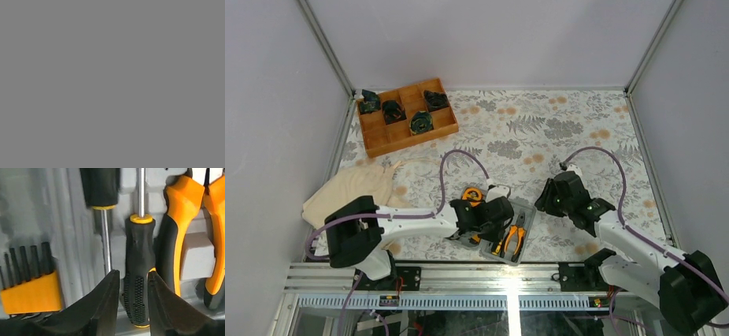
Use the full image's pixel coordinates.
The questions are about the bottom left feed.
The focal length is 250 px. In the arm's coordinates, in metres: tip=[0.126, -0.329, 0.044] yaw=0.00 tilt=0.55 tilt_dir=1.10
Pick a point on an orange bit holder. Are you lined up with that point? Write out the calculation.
Orange bit holder: pixel (30, 292)
Going straight down, the gripper lands at: (126, 264)
Error right in the image ~ -0.062 m
Error up in the image ~ -0.016 m
Image right, in the arm's axes = (cos(yaw), sin(yaw)) = (cos(0.00), sin(0.00)) = (1.000, 0.000)
Image up, in the arm's axes = (-sin(yaw), cos(yaw)) = (0.000, 1.000)
Move = error right * image right + error up * image up = -0.062 * (1.000, 0.000) + (-0.016) * (0.000, 1.000) = (-0.062, -0.016) m
Target = tip + move = (0.126, -0.329) + (-0.062, -0.016) = (0.064, -0.345) m
Distance to move = sqrt((-0.062)**2 + (-0.016)**2) = 0.064 m
Lined up (within 0.02 m)? 0.064 >= 0.02, so no
